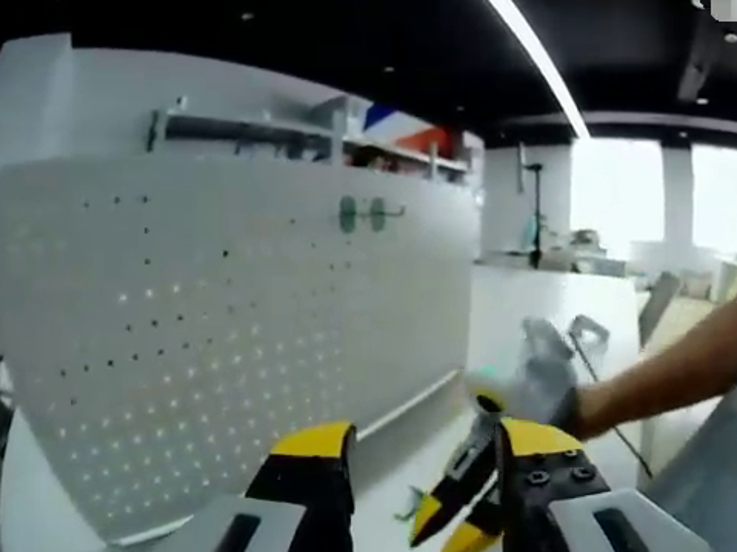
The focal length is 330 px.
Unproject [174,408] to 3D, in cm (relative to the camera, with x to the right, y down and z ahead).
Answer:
(-18.8, 12.2, 25.2)

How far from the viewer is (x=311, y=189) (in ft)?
1.124

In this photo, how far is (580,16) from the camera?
1.715 metres

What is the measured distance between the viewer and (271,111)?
106.34 inches

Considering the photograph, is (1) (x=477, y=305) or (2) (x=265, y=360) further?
(1) (x=477, y=305)

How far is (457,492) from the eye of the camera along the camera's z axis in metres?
0.207

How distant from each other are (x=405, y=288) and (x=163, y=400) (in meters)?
0.354

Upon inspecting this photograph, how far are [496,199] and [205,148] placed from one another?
427.2 cm

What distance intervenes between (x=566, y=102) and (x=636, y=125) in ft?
6.312

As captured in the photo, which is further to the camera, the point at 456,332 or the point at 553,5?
the point at 553,5

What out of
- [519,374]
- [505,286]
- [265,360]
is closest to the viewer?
[519,374]

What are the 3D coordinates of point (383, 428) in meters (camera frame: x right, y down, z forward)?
(0.017, 0.232, 0.461)

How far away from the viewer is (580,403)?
8.21 inches

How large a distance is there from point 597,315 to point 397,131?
3601 mm

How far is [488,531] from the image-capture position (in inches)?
6.35

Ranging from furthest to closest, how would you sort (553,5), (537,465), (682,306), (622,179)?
(622,179) > (682,306) > (553,5) > (537,465)

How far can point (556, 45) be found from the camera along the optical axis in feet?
7.544

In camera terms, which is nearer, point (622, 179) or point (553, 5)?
point (553, 5)

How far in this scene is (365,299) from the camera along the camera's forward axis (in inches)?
16.62

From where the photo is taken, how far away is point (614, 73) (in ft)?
8.036

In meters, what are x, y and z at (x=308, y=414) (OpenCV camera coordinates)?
(-0.078, 0.167, 0.371)

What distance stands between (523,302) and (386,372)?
87.9 cm

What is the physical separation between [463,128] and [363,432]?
16.649 ft
